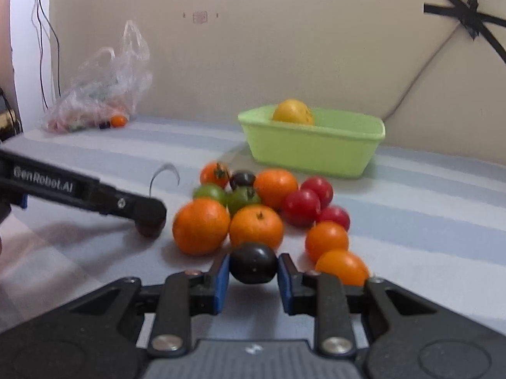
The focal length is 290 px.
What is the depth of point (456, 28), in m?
0.331
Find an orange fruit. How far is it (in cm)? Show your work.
Position in the image: (200, 224)
Endpoints: (193, 255), (207, 198)
Apparent span = √((207 - 193)² + (255 - 198)²) = 59 px
Physical span ≈ 4.0 cm
Distance = focal length · physical span / apparent span = 290 · 4.0 / 59 = 19.7 cm
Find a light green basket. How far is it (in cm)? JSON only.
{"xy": [340, 145], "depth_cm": 28.6}
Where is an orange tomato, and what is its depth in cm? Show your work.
Position in the image: (327, 236)
Endpoints: (305, 247), (346, 231)
Apparent span = √((346 - 305)² + (247 - 231)²) = 44 px
Physical span ≈ 2.9 cm
Distance = focal length · physical span / apparent span = 290 · 2.9 / 44 = 19.1 cm
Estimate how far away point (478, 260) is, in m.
0.174
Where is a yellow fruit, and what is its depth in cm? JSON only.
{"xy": [291, 111], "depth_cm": 39.3}
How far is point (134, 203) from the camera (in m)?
0.170
